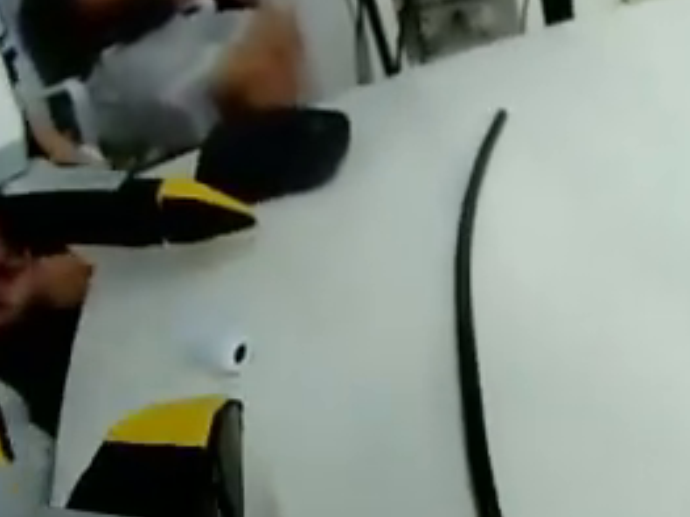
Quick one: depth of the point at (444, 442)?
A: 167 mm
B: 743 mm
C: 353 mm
A: 167 mm
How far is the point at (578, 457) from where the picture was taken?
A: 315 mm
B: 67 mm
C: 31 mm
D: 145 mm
D: 145 mm
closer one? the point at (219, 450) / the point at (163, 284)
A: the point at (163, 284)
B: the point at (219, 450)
B: the point at (219, 450)
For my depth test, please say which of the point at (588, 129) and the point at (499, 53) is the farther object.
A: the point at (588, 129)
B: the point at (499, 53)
B: the point at (499, 53)
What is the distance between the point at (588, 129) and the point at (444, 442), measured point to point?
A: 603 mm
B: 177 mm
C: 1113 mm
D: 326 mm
B: 177 mm
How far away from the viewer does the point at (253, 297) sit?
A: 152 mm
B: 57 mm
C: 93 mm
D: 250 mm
D: 250 mm
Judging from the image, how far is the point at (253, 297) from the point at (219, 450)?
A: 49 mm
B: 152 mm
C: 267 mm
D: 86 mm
B: 152 mm
